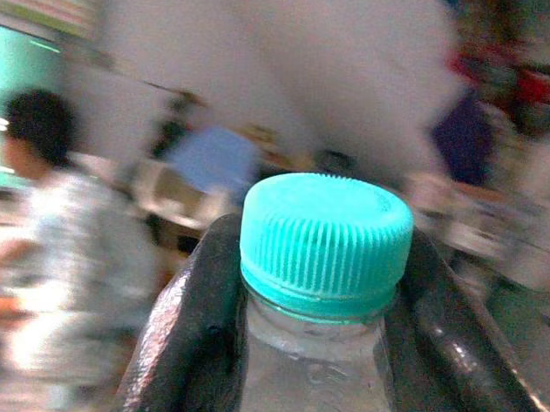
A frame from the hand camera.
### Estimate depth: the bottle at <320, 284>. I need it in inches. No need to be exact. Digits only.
2

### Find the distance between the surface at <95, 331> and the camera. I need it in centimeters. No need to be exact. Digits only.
95

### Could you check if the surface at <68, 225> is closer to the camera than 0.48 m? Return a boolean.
False

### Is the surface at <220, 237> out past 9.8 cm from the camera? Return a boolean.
False

